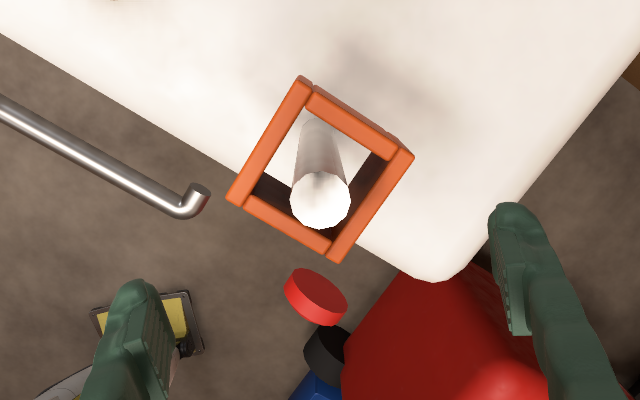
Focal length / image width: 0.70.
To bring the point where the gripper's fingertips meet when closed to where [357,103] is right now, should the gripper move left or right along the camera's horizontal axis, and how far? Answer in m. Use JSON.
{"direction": "right", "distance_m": 0.028}

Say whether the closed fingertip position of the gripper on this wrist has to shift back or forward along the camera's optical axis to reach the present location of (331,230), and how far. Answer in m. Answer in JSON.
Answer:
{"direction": "forward", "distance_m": 0.078}

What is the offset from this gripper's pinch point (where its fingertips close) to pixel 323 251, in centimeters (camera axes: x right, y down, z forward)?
(0.0, -0.3, 6.2)

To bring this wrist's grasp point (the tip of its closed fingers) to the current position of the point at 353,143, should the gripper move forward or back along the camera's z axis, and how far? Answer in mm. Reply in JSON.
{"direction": "forward", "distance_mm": 201}

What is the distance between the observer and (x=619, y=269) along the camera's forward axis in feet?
4.489

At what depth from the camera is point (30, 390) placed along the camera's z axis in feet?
4.843

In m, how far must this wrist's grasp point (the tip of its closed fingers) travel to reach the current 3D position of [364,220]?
0.064

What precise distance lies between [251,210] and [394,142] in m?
0.079

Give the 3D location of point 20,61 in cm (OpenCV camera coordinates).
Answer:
(-77.0, -35.6, 115.7)

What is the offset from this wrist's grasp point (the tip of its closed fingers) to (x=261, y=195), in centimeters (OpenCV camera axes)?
(-3.2, -3.2, 5.8)

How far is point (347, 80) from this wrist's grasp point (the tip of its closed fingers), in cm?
22.5

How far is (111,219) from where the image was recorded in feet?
4.247

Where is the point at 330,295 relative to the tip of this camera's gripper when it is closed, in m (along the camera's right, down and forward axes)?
(0.008, 0.057, 0.234)

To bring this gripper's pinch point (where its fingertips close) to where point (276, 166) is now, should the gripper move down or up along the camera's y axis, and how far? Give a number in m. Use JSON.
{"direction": "up", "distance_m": 0.058}

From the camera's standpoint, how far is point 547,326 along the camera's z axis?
4.22 inches

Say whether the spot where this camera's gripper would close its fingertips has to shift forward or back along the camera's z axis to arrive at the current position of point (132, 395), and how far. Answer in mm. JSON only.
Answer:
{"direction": "back", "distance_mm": 48}

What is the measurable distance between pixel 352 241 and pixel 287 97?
0.080 m

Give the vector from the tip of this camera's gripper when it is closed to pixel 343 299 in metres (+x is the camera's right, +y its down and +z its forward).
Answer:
(0.020, 0.062, 0.243)

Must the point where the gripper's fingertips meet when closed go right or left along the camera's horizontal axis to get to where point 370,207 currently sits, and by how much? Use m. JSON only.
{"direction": "right", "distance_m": 0.024}
